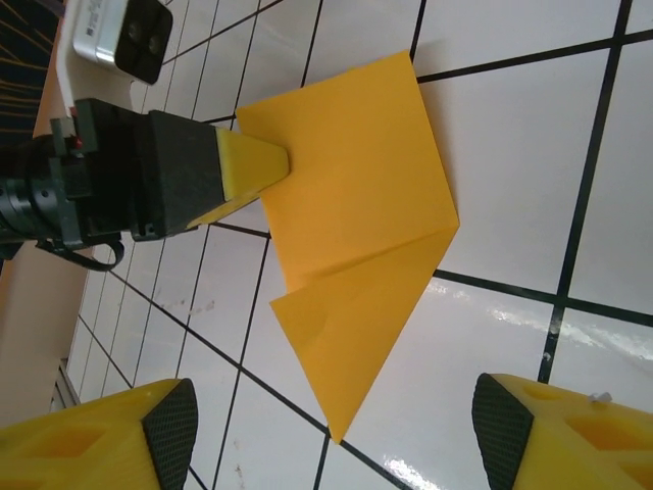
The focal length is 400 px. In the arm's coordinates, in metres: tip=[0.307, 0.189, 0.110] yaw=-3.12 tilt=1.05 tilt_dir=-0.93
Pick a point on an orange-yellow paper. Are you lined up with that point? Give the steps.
Orange-yellow paper: pixel (363, 219)
Where the gripper would land, going straight down: (513, 388)
Gap right in the image ≈ -0.052 m
Gap up in the image ≈ 0.082 m
Image right, in the arm's axes = (cos(yaw), sin(yaw)) = (cos(-3.12), sin(-3.12)) = (-1.000, -0.022)
Image up, in the arm's axes = (-sin(yaw), cos(yaw)) = (0.022, -1.000)
Move = gap right × image right + gap up × image up = -0.052 × (-1.000, -0.022) + 0.082 × (0.022, -1.000) = (0.054, -0.081) m
New position = tip + move = (0.307, 0.189) + (0.054, -0.081) = (0.361, 0.108) m
Length of the move = √(0.054² + (-0.081)²) = 0.097 m
Lined up (within 0.02 m)? 0.097 ≥ 0.02, so no
